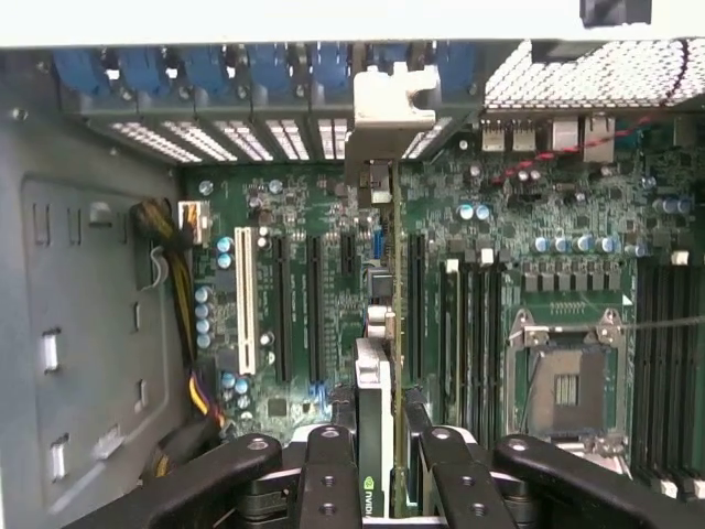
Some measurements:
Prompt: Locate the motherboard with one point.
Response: [296, 209]

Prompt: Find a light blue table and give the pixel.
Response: I can't tell, because I don't see any light blue table.

